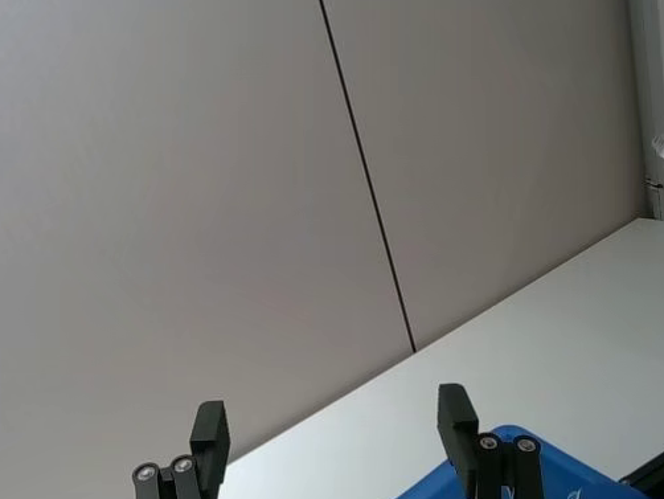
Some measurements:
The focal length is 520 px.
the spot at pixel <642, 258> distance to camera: 67.0 cm.
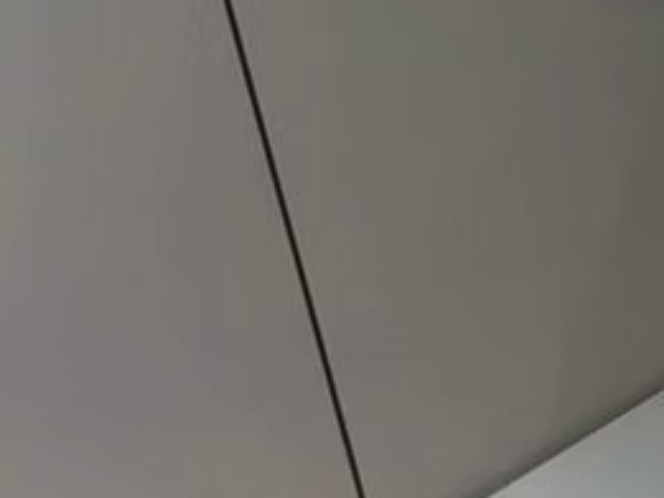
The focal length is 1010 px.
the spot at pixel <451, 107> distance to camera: 61.5 cm.
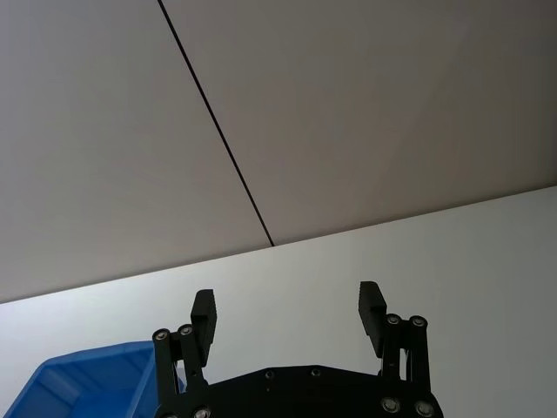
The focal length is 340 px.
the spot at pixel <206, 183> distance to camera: 53.3 cm.
